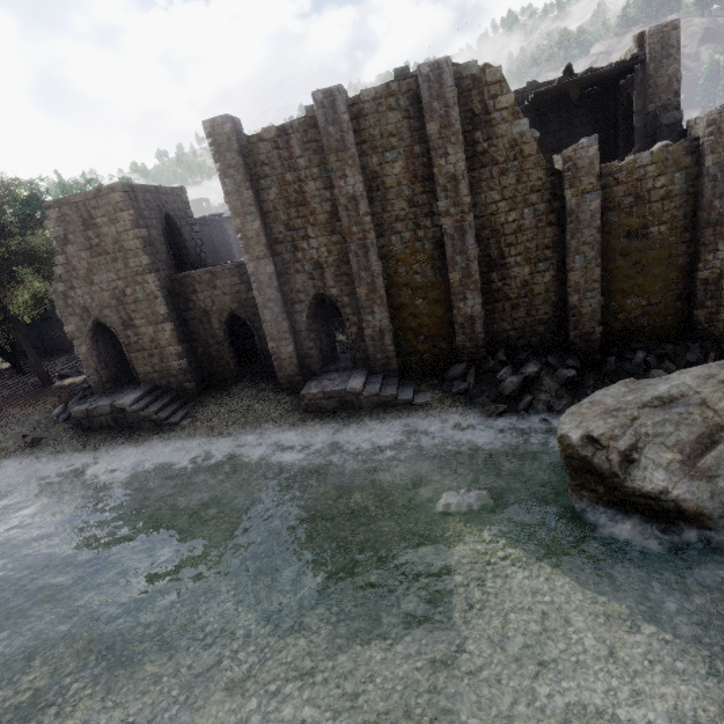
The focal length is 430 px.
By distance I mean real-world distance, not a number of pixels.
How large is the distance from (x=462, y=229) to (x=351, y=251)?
494cm

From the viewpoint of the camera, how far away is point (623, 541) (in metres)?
11.4

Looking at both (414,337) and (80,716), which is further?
(414,337)

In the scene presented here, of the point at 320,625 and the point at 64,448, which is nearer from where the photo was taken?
the point at 320,625

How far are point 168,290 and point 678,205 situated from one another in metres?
23.4

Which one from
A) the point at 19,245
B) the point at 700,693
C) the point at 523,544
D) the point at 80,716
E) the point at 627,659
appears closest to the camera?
the point at 700,693

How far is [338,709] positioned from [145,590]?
7.20m

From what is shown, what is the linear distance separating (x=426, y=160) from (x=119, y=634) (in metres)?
19.5

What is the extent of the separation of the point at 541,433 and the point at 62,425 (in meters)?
24.0

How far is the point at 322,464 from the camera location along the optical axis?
1726 centimetres

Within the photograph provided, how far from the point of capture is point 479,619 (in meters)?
10.0

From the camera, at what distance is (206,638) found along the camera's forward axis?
10815 millimetres

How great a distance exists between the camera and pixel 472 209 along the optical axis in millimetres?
18410

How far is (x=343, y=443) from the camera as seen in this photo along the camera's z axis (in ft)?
59.7

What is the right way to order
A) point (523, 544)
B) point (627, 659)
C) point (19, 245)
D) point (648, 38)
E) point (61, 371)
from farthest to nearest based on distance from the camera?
1. point (61, 371)
2. point (19, 245)
3. point (648, 38)
4. point (523, 544)
5. point (627, 659)

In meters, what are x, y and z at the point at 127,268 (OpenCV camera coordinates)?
(-11.53, -4.57, 21.73)

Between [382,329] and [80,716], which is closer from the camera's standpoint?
[80,716]

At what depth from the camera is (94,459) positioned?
20205 millimetres

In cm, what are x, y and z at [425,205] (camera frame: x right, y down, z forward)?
(277, -678, 1903)

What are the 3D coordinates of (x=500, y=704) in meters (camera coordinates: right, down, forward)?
(2.72, 6.73, 8.20)

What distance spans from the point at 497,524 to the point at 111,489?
1538 cm

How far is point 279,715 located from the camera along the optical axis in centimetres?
871

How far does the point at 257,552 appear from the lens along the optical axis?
44.1ft
